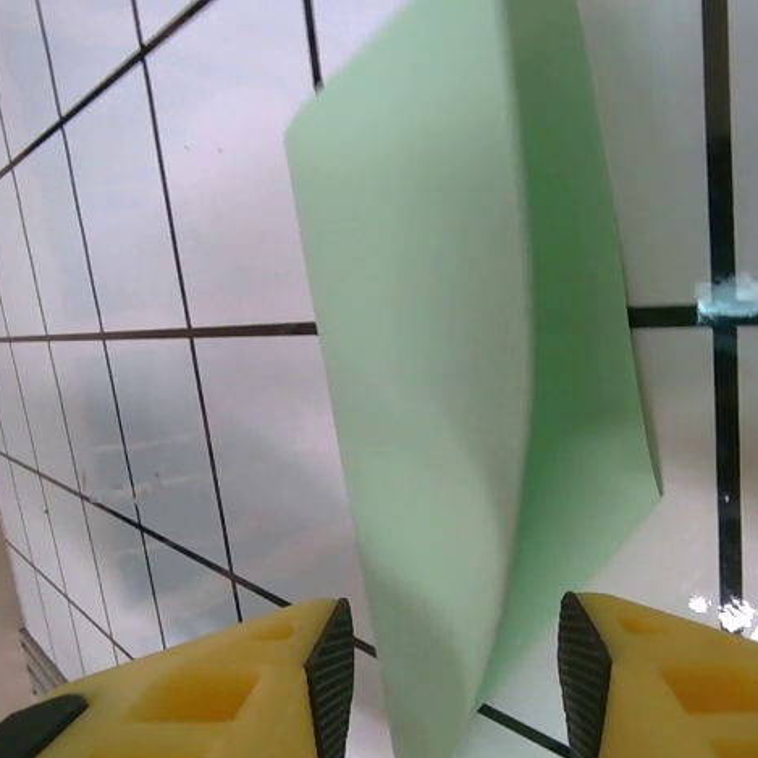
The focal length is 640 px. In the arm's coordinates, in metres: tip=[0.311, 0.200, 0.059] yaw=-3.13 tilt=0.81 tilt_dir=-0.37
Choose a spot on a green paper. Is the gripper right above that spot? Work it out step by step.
Green paper: at (448, 152)
Going straight down, the gripper lands at: (619, 533)
Error right in the picture ≈ -0.040 m
Error up in the picture ≈ 0.075 m
Picture right, in the arm's axes = (cos(yaw), sin(yaw)) = (cos(-3.13), sin(-3.13)) = (-1.000, -0.012)
Picture up, in the arm's axes = (-sin(yaw), cos(yaw)) = (0.012, -1.000)
Move = error right × picture right + error up × picture up = -0.040 × (-1.000, -0.012) + 0.075 × (0.012, -1.000) = (0.041, -0.075) m
Target = tip + move = (0.311, 0.200) + (0.041, -0.075) = (0.352, 0.125) m
Length of the move = √(0.041² + (-0.075)²) = 0.085 m
Lined up (within 0.02 m)? 0.085 ≥ 0.02, so no
